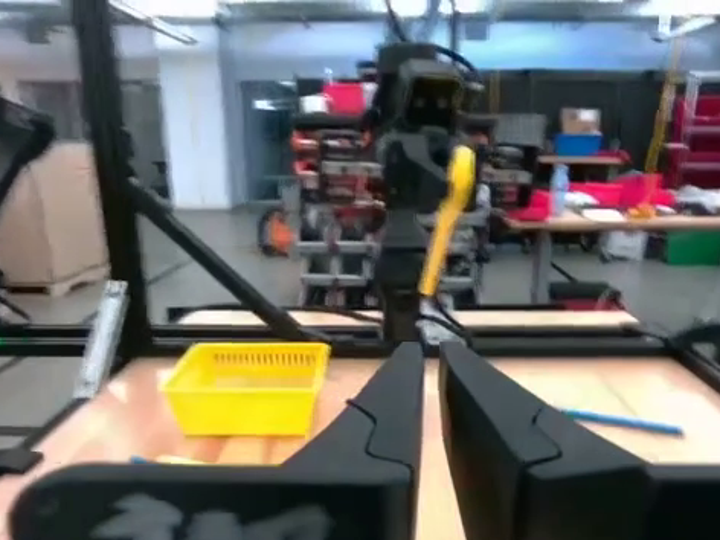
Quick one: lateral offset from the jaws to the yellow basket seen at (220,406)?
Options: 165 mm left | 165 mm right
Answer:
165 mm left
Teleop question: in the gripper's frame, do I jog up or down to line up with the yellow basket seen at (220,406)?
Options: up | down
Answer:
down
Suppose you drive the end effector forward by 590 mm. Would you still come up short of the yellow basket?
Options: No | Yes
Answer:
No
